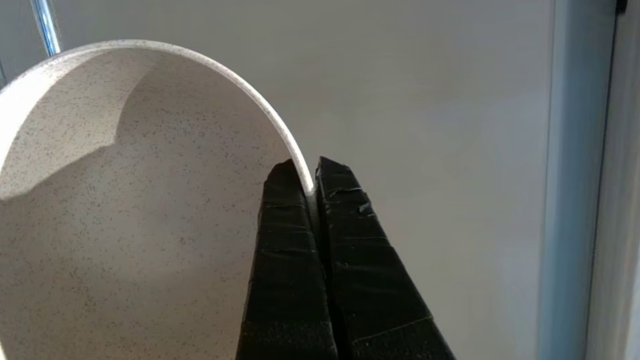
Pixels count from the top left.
<question>Please verify whether the lens is less than 9 cm from the spot at 468,57.</question>
<answer>no</answer>
<question>If you measured from the camera, would the spot at 614,340 or the spot at 248,206 be closer?</question>
<answer>the spot at 248,206</answer>
<question>Between the spot at 569,278 and the cream-white bowl located at 102,233, which is nearer the lens?</question>
<answer>the cream-white bowl located at 102,233</answer>
<question>what depth is the spot at 182,157 at
Round it.</question>
<answer>about 17 cm</answer>
<question>Find the distance between the cream-white bowl located at 102,233 and the spot at 614,340. Round it.</question>
<answer>about 26 cm</answer>
<question>How far is the spot at 631,293 away from the spot at 248,206? Round it.</question>
<answer>about 19 cm</answer>
<question>Does the spot at 631,293 lie beyond 13 cm of the camera?</question>
<answer>yes</answer>
<question>Report the point-to-point distance between the spot at 468,57 and the spot at 182,157. Round it.</question>
<answer>about 14 cm</answer>
